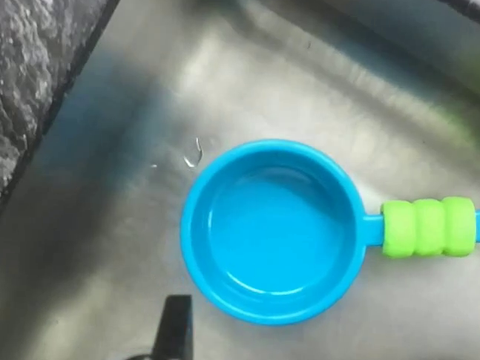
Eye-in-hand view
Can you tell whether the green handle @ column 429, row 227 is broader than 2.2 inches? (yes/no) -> No.
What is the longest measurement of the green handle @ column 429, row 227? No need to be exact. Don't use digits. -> Two inches.
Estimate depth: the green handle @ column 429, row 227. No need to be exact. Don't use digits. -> Thirteen inches.
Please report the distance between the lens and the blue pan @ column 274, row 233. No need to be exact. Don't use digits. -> Fifteen inches.
